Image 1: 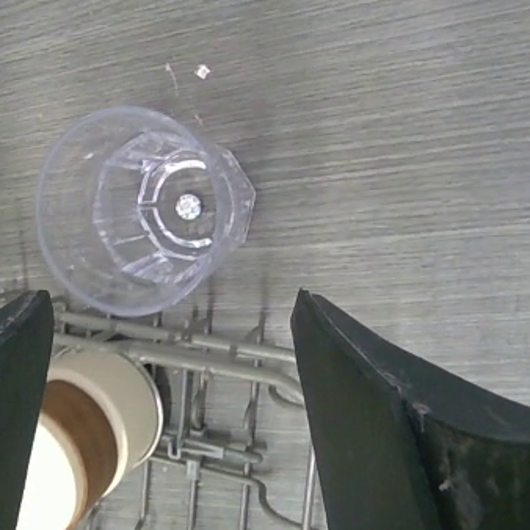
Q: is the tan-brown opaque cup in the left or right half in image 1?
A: left
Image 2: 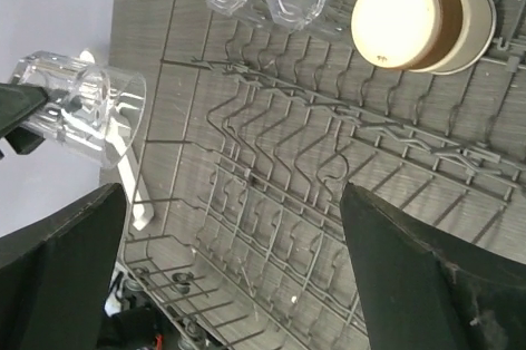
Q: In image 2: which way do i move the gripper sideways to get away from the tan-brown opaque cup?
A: left
